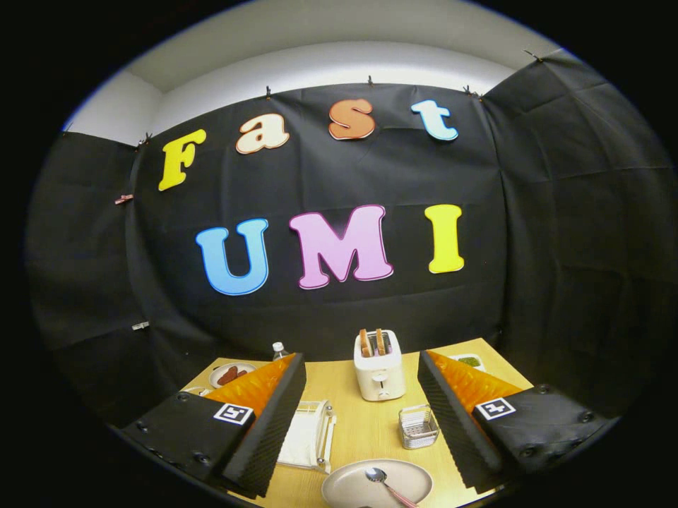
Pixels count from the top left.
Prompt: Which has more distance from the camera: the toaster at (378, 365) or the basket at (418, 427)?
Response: the toaster

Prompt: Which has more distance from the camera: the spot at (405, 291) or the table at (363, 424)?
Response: the spot at (405, 291)

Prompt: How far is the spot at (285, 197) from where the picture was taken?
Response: 82.8 cm

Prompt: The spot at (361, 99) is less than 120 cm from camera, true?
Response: yes

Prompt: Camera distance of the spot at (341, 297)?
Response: 83.1 cm

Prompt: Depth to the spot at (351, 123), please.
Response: 84.7 cm

